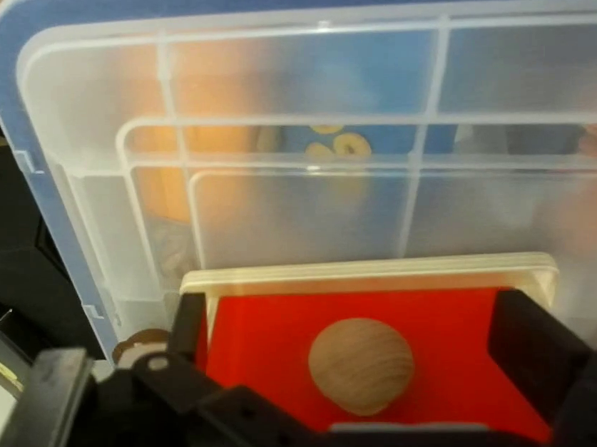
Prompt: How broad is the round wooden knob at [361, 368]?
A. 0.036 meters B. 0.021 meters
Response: A

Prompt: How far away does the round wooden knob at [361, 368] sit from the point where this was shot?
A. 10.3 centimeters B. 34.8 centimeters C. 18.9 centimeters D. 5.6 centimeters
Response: C

